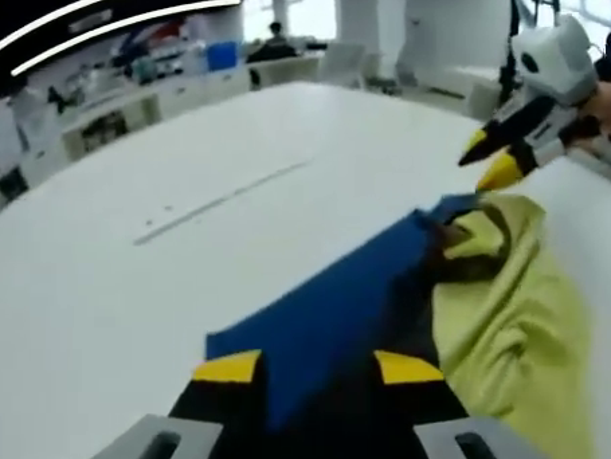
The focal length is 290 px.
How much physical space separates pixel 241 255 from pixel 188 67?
9.181ft

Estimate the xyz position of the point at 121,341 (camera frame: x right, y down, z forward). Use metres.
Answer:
(-0.157, 0.094, 0.192)

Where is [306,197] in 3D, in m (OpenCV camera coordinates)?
(0.002, -0.037, 0.338)

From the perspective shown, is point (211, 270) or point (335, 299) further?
point (211, 270)

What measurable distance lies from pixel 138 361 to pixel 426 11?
521.4cm

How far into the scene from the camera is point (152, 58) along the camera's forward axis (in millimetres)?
4253

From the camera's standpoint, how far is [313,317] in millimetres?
198

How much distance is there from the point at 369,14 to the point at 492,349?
4.48 metres

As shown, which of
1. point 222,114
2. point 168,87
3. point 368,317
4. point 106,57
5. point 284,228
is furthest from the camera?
point 106,57

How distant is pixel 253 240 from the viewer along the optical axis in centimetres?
28.3

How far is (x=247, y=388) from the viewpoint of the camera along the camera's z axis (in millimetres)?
80

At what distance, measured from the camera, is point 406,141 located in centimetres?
46.5

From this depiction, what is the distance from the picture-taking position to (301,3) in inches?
168.23

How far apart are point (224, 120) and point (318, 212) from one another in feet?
1.58

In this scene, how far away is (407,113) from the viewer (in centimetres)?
60.9

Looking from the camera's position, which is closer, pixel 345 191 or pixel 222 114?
pixel 345 191

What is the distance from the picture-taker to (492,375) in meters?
0.13

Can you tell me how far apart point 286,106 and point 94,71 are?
18.222ft

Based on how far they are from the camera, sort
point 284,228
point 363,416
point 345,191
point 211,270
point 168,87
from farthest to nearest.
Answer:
point 168,87
point 345,191
point 284,228
point 211,270
point 363,416

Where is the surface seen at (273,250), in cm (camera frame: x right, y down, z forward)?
(-3.1, 2.0, 27.0)

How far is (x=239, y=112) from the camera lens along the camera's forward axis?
2.325ft

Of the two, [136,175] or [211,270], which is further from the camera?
[136,175]

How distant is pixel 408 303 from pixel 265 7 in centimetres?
648.5
